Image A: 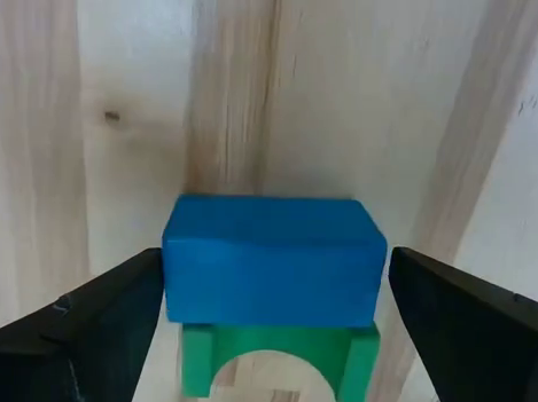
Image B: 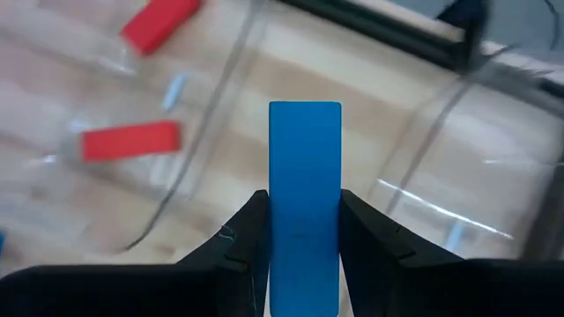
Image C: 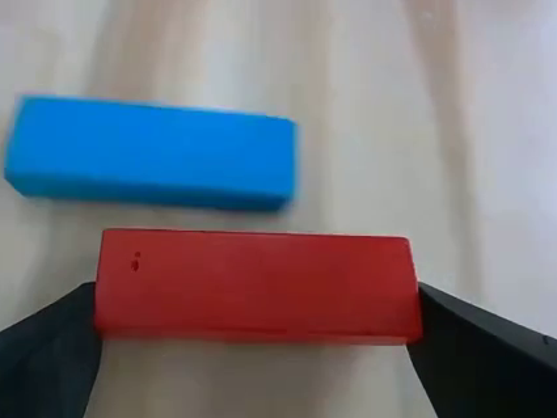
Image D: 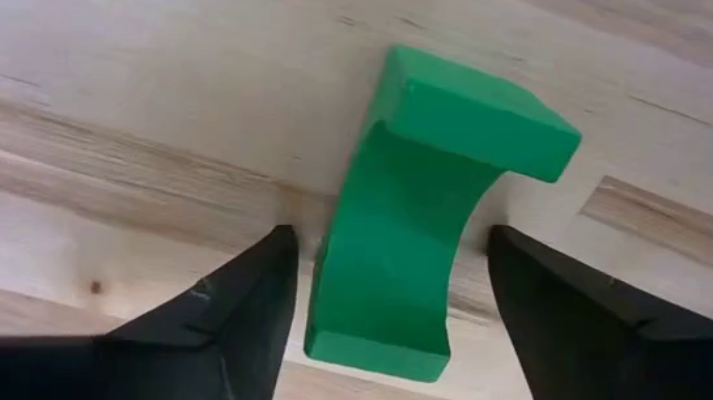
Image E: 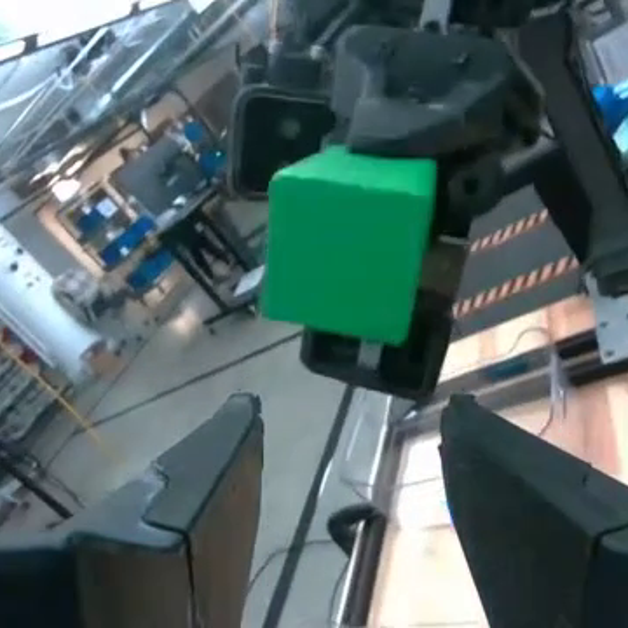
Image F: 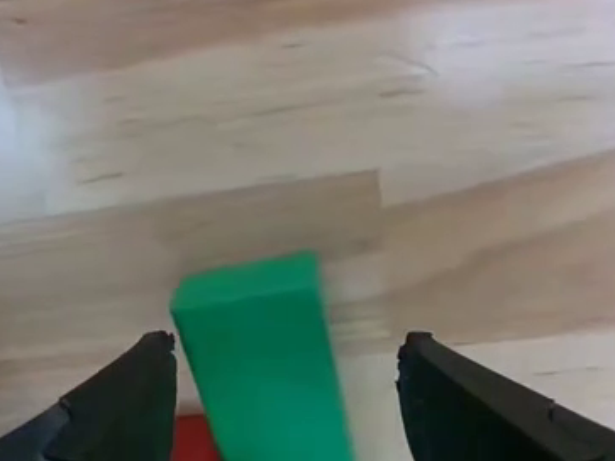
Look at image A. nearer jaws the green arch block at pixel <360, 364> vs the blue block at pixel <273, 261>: The blue block.
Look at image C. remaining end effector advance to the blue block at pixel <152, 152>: 1.6 cm.
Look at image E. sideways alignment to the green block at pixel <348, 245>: Left by 0.2 cm.
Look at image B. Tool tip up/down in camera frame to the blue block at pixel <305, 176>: Up.
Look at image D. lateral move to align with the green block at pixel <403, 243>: Left by 0.2 cm.
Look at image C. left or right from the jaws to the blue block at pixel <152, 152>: Left.
